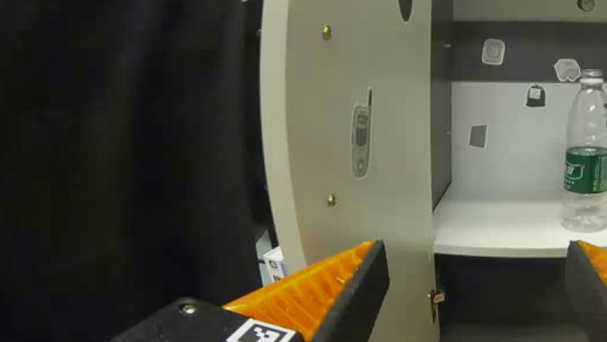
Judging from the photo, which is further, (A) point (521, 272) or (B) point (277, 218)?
(A) point (521, 272)

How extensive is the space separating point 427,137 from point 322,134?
0.212 meters

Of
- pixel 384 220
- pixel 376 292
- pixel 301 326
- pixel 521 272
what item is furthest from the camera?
pixel 521 272

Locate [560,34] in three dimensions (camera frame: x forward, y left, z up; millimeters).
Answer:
(460, -409, 247)

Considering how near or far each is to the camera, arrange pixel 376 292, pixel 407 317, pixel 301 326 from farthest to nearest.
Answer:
1. pixel 407 317
2. pixel 376 292
3. pixel 301 326

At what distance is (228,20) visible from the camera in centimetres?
72.0

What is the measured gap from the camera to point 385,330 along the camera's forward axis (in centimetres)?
27.4

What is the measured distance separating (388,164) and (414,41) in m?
0.132

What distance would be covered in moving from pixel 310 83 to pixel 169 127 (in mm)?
601

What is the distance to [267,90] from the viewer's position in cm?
16.2

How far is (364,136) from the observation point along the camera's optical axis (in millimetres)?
234

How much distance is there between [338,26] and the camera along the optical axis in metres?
0.186

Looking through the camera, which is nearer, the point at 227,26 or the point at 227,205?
the point at 227,26

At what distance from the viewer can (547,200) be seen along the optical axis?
48.6cm

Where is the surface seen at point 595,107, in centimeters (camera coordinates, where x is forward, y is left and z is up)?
(32.1, -32.6, 7.1)

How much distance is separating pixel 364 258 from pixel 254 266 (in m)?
0.772

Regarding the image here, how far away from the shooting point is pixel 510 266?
60.8cm

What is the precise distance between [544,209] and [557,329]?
0.221 meters

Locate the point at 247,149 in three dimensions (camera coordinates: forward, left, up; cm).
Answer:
(82.8, 12.5, 4.7)

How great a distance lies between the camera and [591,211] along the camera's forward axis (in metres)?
0.354

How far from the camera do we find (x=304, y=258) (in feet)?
0.596

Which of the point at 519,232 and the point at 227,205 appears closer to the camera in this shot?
the point at 519,232

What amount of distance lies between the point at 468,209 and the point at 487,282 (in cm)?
19.1
